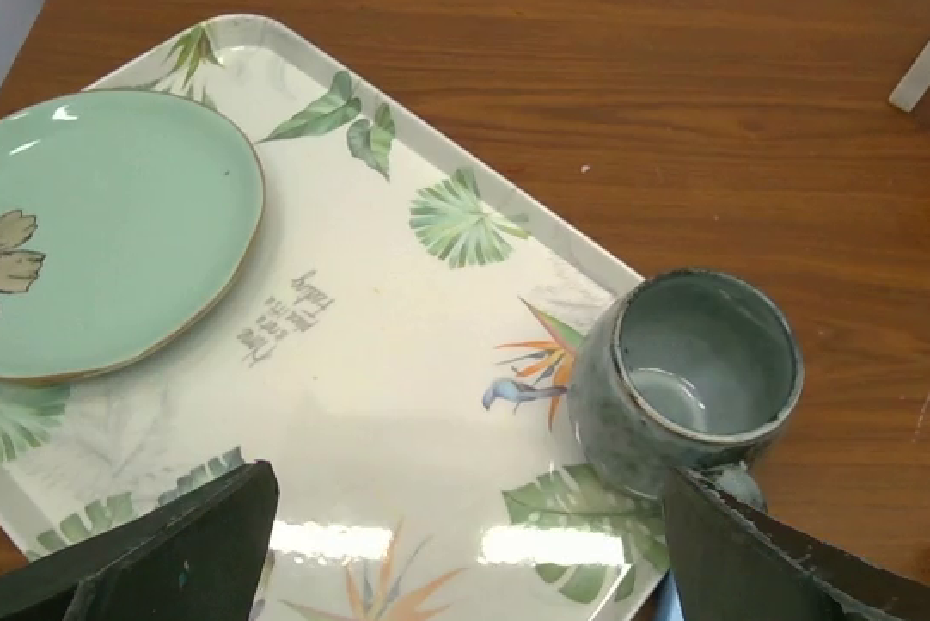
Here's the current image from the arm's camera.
The pale green plate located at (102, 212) and the grey mug, which one is more close to the robot fingers? the grey mug
I'm aiming for the leaf-patterned tray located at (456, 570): left or right from here? left
What is the projected distance from the fingertips to the leaf-patterned tray along the approach direction? 6 centimetres
